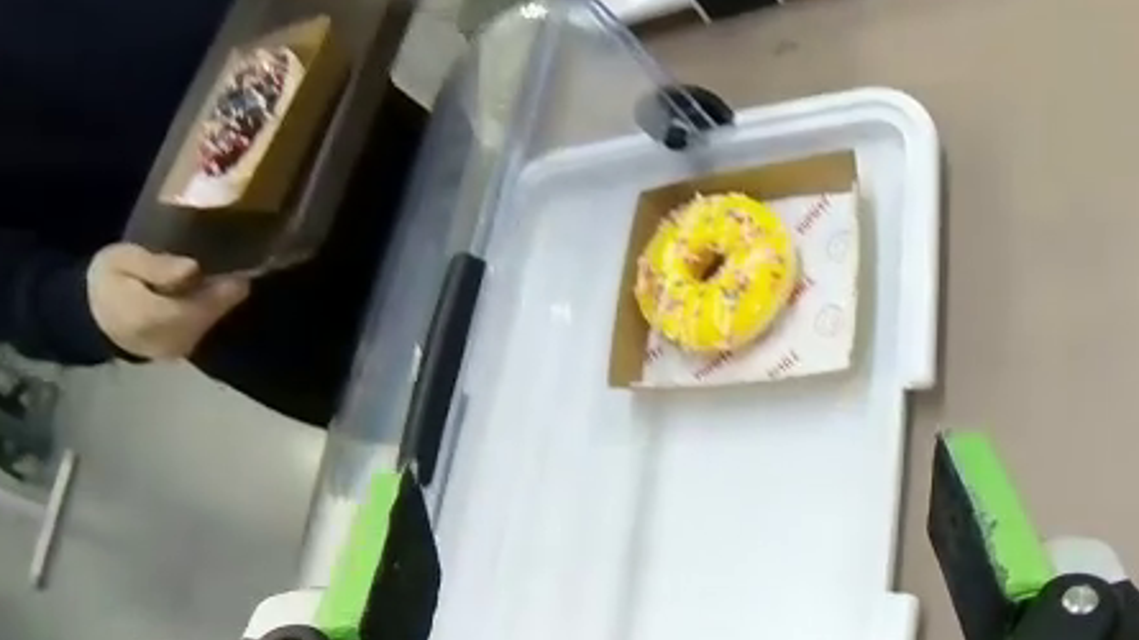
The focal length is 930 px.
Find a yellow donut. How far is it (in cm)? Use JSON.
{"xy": [717, 267], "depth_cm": 53.3}
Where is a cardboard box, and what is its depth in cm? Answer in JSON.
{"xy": [807, 190], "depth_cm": 52.5}
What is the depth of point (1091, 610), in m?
0.09
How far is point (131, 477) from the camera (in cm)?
230.4
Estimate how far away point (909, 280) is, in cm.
45.4
